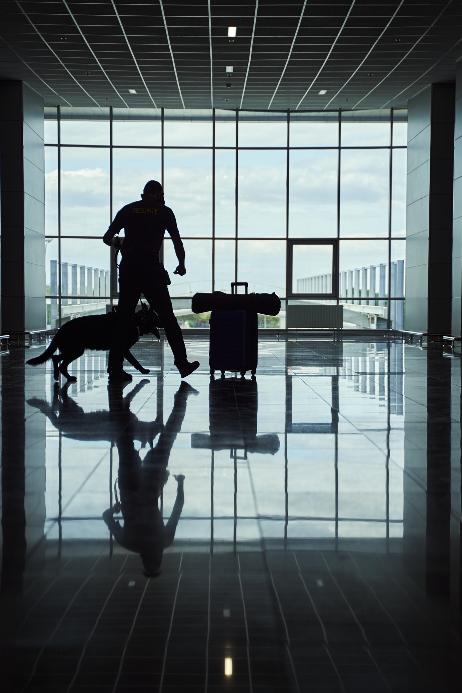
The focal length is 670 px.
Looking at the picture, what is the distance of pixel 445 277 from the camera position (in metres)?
14.9

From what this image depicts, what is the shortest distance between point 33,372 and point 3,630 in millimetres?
6266

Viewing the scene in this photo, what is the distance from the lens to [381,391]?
18.3 ft

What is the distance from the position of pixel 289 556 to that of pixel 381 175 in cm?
1705

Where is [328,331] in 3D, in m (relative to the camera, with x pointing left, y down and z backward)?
(-2.58, -0.41, -17.62)

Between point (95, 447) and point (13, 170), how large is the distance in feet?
41.3

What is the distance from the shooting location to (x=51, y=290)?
17.4 metres

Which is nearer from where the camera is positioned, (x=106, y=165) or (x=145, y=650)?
(x=145, y=650)

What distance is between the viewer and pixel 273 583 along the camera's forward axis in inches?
64.2

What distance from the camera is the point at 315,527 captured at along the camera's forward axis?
6.67 feet

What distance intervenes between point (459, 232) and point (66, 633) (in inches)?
489

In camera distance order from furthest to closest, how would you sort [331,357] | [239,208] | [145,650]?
[239,208]
[331,357]
[145,650]

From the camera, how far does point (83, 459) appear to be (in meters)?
2.94

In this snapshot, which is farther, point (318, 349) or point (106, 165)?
point (106, 165)

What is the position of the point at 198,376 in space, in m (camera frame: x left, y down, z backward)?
(0.34, 0.31, -6.97)

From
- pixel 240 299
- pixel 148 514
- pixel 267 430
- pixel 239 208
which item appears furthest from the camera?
pixel 239 208

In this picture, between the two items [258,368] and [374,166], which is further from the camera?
[374,166]

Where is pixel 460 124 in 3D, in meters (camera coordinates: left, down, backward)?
(-4.32, -4.18, -12.55)

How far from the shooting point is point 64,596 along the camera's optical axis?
1.55 meters

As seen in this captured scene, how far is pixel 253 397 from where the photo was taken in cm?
518

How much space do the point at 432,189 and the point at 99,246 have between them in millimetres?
8547

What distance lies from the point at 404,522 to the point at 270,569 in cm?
58

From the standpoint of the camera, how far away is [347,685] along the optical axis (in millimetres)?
1207
